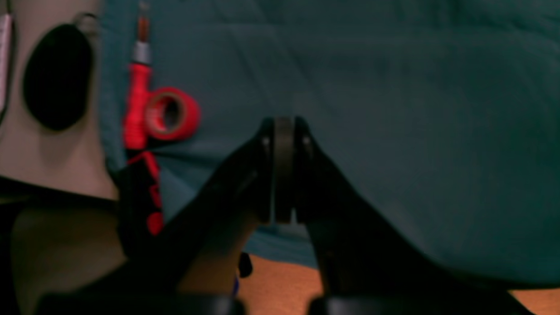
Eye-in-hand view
**Between the spot at pixel x=242, y=47 and the spot at pixel x=49, y=159, what's closest to the camera?**
spot at pixel x=242, y=47

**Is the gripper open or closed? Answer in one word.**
Closed

**Which object has the greater depth, the red tape roll at x=172, y=114 or the spot at pixel x=299, y=27?**
red tape roll at x=172, y=114

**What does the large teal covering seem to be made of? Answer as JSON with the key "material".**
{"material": "fabric"}

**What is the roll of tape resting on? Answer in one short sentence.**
The roll of tape is resting on a dark teal cloth.

